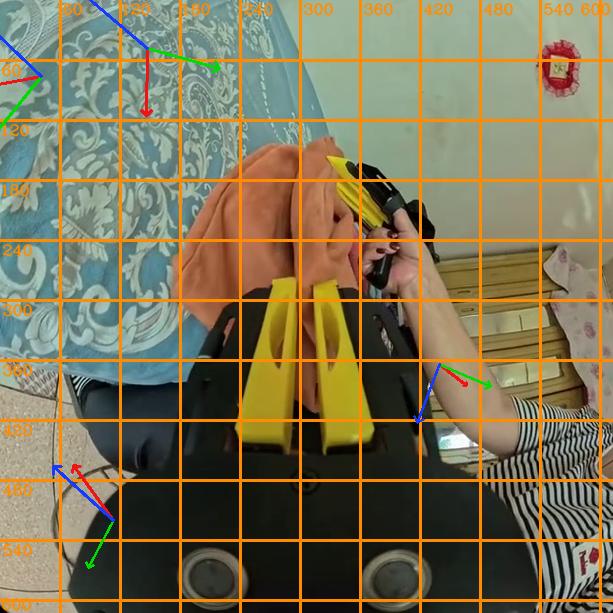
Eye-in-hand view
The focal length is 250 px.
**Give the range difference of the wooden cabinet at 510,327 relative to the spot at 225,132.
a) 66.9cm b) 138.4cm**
b

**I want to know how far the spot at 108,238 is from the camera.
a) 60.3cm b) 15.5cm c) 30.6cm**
b

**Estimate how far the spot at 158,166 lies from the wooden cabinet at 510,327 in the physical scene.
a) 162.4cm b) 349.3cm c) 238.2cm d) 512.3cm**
c

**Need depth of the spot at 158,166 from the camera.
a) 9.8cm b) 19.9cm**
b

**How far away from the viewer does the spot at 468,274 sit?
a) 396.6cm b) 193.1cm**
b

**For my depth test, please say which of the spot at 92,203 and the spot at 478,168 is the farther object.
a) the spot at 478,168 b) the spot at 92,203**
a

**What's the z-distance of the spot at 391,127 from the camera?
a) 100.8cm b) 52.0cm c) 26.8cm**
a

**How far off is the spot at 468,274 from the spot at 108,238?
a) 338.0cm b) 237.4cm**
b

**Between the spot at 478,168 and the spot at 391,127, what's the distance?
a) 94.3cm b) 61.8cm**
b

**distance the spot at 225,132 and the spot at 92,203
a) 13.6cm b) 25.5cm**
b

